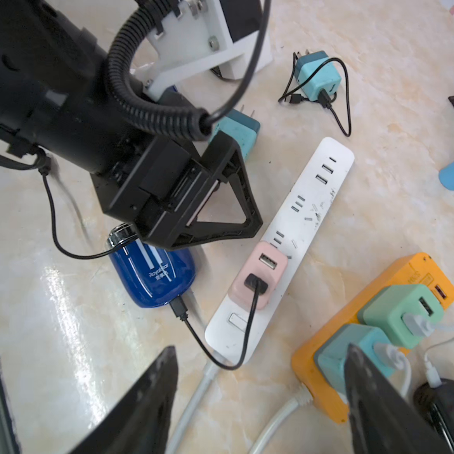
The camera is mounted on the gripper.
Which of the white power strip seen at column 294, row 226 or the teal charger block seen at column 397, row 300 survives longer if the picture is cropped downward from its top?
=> The teal charger block
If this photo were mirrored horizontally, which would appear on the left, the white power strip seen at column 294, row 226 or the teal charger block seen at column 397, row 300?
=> The teal charger block
